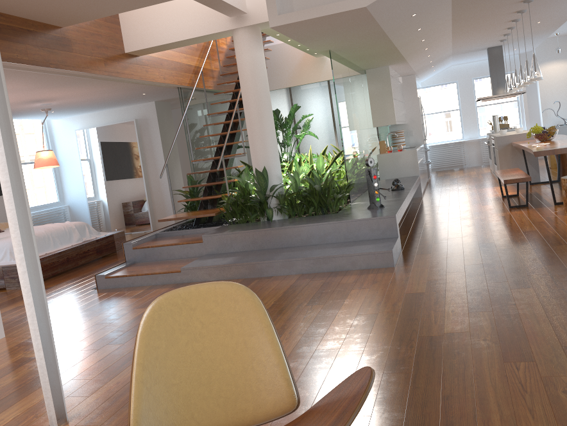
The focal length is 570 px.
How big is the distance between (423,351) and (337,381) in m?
0.54

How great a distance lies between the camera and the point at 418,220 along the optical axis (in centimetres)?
737

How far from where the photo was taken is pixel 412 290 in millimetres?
4230

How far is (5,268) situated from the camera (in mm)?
6663

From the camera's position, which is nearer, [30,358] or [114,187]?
[30,358]

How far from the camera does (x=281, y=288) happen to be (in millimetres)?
4859

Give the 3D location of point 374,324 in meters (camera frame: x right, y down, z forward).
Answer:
(0.58, 0.70, 3.62)

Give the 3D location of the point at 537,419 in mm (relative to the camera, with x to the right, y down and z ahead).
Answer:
(991, 802, 2241)

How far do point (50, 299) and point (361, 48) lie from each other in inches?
185

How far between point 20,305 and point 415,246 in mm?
4032

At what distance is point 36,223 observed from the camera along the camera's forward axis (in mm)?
10160

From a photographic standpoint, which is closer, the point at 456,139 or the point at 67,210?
the point at 67,210

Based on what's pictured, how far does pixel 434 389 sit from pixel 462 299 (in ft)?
4.50

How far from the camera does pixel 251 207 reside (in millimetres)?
6512

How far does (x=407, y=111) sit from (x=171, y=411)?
10.9 meters

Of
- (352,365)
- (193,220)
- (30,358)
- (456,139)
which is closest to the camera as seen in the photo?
(352,365)

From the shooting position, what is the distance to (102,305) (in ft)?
17.1

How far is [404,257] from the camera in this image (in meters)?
5.37

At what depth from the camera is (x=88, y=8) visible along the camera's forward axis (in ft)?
17.0

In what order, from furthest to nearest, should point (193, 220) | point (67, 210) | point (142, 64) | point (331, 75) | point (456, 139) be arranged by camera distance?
point (456, 139)
point (67, 210)
point (331, 75)
point (193, 220)
point (142, 64)

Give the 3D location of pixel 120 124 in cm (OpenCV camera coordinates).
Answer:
(-302, -164, 1048)

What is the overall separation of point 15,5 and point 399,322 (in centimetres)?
407
